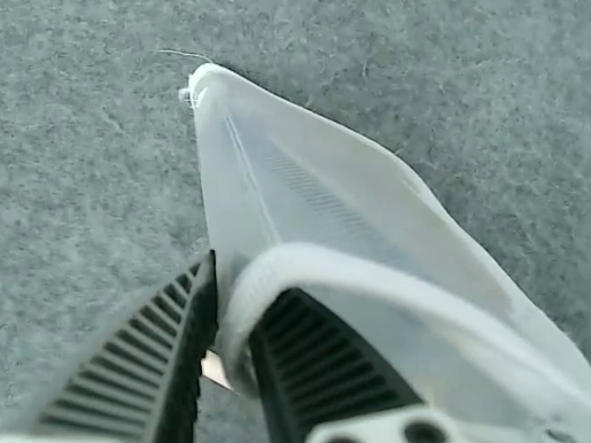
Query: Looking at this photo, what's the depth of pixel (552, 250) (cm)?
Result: 29.9 centimetres.
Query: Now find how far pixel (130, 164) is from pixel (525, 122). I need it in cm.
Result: 22.3 centimetres.
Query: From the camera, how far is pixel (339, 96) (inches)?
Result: 11.4 inches.
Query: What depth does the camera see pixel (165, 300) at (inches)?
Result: 4.3 inches.
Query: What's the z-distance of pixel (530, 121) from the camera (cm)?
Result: 30.4 centimetres.
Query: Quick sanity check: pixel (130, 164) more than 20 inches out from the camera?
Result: No.
